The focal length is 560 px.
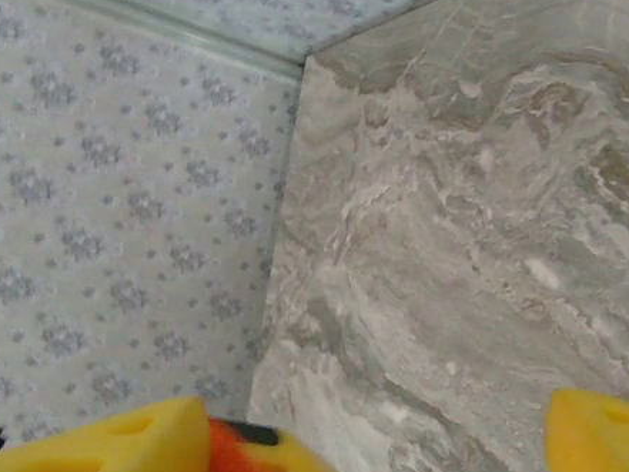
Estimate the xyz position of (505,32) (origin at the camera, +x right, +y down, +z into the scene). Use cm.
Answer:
(15.8, -16.9, 44.0)

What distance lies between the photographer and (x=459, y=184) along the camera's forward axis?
1.520 feet

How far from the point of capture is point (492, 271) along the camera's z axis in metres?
0.418

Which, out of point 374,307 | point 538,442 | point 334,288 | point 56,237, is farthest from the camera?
point 56,237

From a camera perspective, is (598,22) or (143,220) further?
(143,220)

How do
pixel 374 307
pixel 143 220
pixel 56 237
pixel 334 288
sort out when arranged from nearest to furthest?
pixel 374 307
pixel 334 288
pixel 56 237
pixel 143 220

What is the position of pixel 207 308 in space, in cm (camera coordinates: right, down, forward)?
(-14.4, 9.9, 78.7)

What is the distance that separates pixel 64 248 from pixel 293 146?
30.8 cm

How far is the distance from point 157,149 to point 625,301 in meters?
0.597

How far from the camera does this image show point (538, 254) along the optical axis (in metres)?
0.383

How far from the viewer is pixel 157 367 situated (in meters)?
0.760

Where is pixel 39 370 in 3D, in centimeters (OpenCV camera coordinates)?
(-32.2, 15.7, 69.6)

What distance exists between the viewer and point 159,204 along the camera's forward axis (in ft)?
2.462

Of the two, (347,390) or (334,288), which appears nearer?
(347,390)

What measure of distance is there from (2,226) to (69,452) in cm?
67.6

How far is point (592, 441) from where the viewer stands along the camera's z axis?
7.4 centimetres

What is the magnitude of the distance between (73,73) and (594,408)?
73.1 centimetres

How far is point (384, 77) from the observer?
23.23 inches

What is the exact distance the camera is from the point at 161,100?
2.436ft

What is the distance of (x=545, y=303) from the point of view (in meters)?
0.372

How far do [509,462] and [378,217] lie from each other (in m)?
0.261

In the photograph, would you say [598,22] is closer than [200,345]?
Yes

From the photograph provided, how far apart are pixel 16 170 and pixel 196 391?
35.9 centimetres
